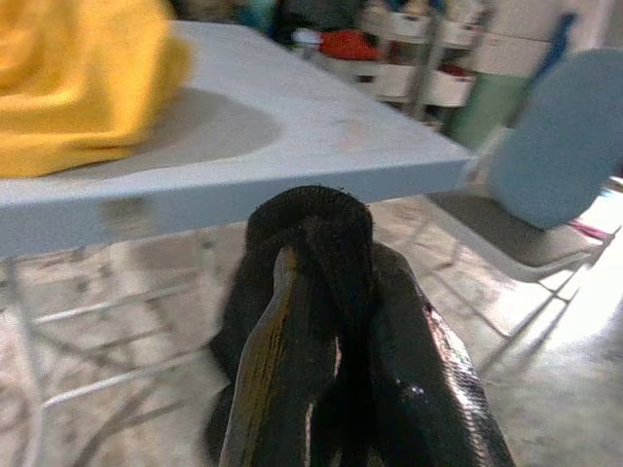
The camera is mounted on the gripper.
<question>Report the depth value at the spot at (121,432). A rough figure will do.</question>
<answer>89 cm</answer>
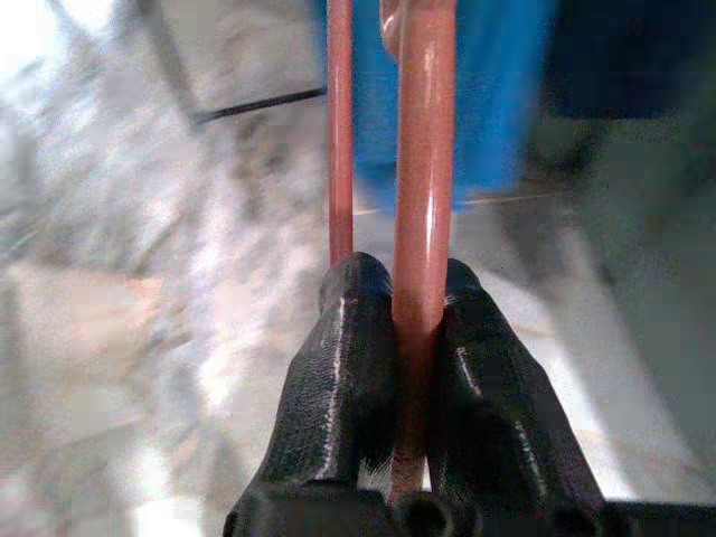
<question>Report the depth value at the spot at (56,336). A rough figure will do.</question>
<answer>87 cm</answer>
